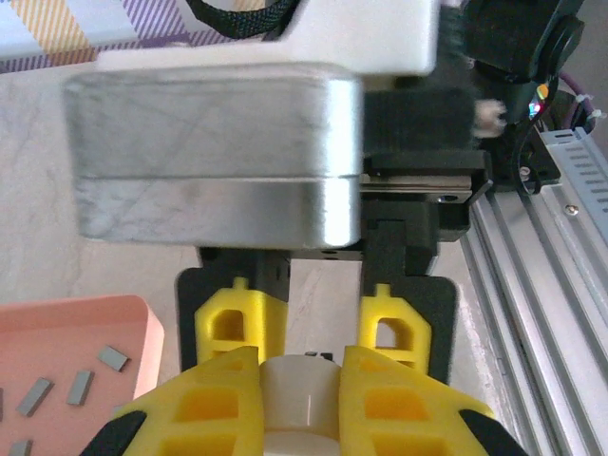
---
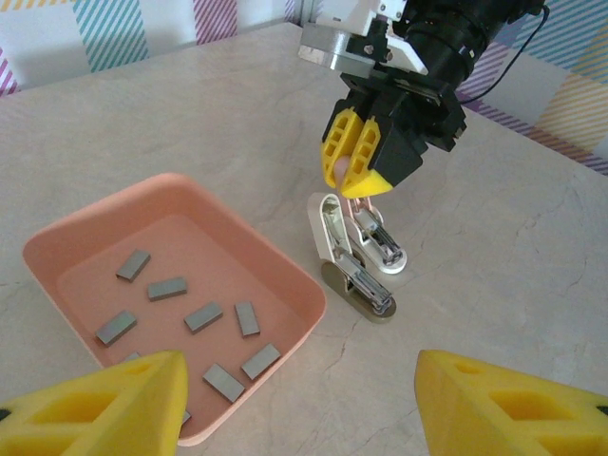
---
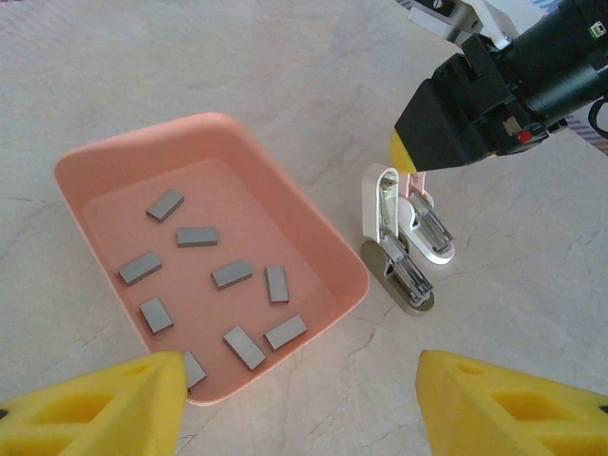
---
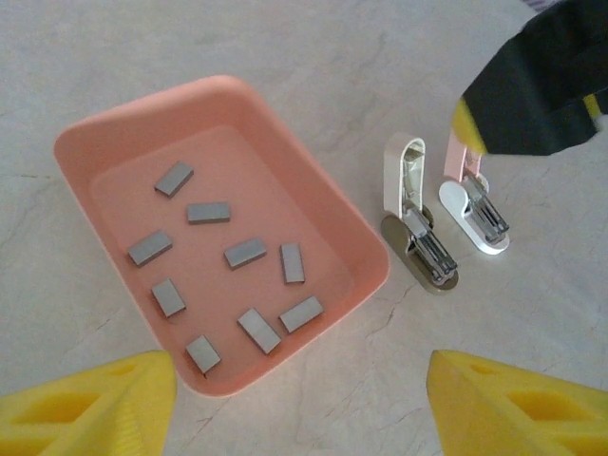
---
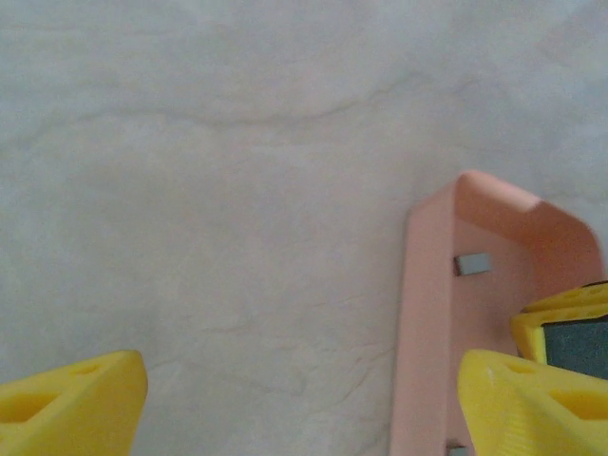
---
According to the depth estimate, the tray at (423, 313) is one hundred eighty-nine millimetres from the camera.
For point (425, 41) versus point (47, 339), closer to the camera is point (47, 339).
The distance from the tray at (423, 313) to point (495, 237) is one hundred twelve millimetres.
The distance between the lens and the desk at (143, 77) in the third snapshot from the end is three hundred fifty-five millimetres.
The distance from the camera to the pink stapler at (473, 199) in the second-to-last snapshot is two hundred eighty millimetres.
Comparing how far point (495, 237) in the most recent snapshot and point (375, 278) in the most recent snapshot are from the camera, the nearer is point (375, 278) in the most recent snapshot.
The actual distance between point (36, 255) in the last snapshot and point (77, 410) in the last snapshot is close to one hundred seven millimetres.
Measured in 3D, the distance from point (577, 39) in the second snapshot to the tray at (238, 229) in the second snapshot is five hundred thirty-six millimetres.
